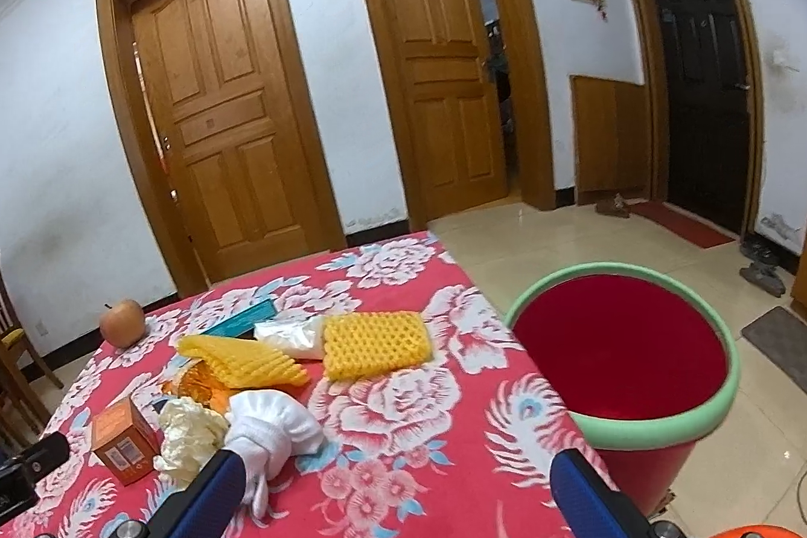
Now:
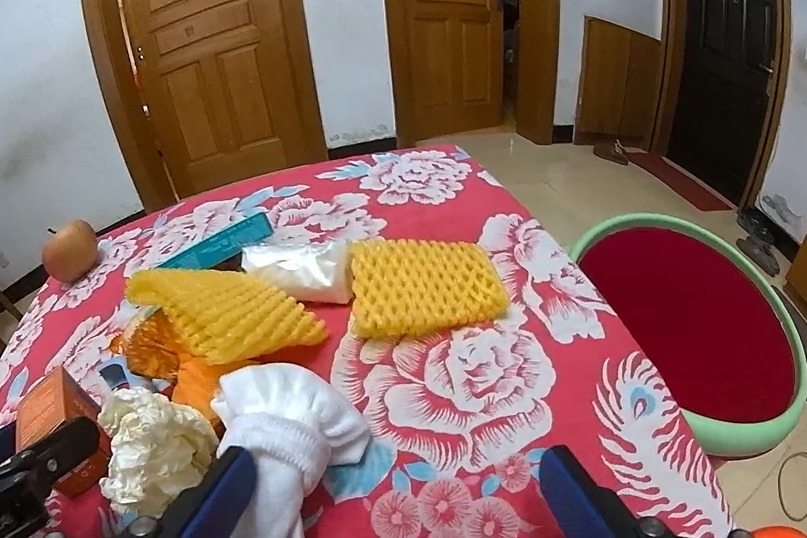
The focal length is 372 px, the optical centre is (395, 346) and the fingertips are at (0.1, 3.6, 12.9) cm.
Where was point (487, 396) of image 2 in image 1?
[407, 410]
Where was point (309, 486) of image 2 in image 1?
[274, 462]
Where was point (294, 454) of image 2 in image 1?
[264, 440]
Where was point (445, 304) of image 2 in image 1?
[384, 354]
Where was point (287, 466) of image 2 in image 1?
[260, 448]
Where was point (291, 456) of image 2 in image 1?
[262, 442]
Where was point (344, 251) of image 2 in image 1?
[320, 323]
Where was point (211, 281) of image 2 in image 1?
[233, 343]
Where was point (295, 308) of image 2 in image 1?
[287, 361]
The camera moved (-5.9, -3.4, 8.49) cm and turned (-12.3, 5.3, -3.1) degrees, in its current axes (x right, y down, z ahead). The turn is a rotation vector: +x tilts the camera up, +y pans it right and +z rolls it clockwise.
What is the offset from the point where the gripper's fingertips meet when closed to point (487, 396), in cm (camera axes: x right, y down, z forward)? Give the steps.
In image 1: (407, 410)
Lens distortion: small
With the camera's turn undone = (407, 410) rotated by (12.3, -5.3, 3.1) degrees = (371, 329)
Shift in x = 371 − 487 = -116 px
Pixels from centre = 371 − 395 = -24 px
Depth = (focal length × move right − pixels from centre × move ahead) ÷ shift = (372 × (-5.9) − (-24) × 8.49) ÷ (-116) = (-2194.8 − (-203.76)) ÷ (-116) = -1991.04 ÷ (-116) = 17.2 cm
Right of the camera ≈ 4.4 cm
Down from the camera ≈ 2.4 cm
From the fingertips = (right, down, depth) − fingertips = (4.4, 2.4, 17.2) − (0.1, 3.6, 12.9) = (4.3, -1.2, 4.3) cm
Is that point where the fingertips would close? no
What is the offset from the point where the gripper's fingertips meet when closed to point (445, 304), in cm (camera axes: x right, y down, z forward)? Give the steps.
In image 1: (384, 354)
Lens distortion: small
With the camera's turn undone = (384, 354) rotated by (12.3, -5.3, 3.1) degrees = (350, 271)
Shift in x = 350 − 445 = -95 px
Pixels from centre = 350 − 395 = -45 px
Depth = (focal length × move right − pixels from centre × move ahead) ÷ shift = (372 × (-5.9) − (-45) × 8.49) ÷ (-95) = (-2194.8 − (-382.05)) ÷ (-95) = -1812.75 ÷ (-95) = 19.1 cm
Right of the camera = (x − centre x) × depth ÷ focal length = (445 − 395) × 19.1 ÷ 372 = 2.6 cm
Down from the camera = (y − centre y) × depth ÷ focal length = (304 − 346) × 19.1 ÷ 372 = -2.2 cm
From the fingertips = (right, down, depth) − fingertips = (2.6, -2.2, 19.1) − (0.1, 3.6, 12.9) = (2.5, -5.8, 6.2) cm
Is that point where the fingertips would close? no
